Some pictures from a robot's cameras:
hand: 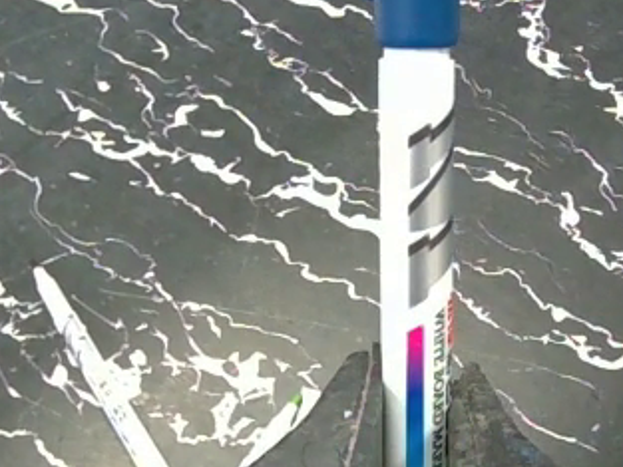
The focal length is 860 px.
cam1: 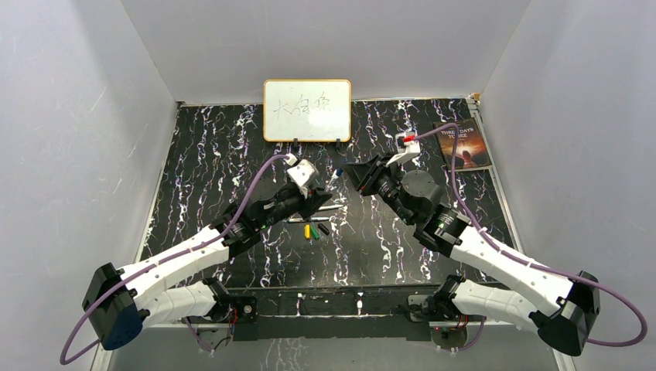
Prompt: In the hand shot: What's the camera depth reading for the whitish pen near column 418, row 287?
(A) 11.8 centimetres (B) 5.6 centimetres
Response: A

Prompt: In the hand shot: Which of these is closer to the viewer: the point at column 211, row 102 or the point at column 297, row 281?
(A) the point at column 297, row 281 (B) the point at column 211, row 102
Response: A

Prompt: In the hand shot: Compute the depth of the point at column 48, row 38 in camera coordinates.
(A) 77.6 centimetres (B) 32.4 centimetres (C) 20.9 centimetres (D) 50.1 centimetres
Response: D

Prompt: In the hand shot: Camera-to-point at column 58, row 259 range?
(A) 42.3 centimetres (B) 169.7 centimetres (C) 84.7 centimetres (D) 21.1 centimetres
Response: A

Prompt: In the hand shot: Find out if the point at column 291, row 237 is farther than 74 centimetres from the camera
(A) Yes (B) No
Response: B

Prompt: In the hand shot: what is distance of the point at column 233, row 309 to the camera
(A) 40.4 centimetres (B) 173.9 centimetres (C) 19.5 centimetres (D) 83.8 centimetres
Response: A

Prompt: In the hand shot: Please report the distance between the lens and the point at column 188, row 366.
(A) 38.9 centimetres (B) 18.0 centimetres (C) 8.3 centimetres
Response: A

